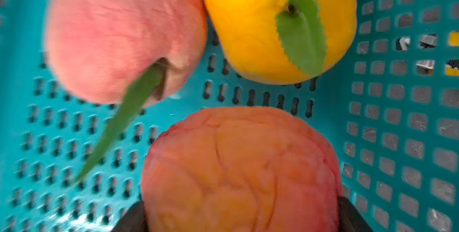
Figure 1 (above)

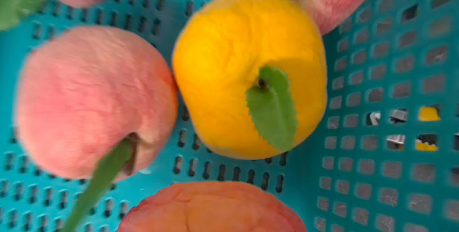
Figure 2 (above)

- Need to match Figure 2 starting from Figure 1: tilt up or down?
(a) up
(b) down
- a
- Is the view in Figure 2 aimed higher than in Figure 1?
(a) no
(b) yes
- b
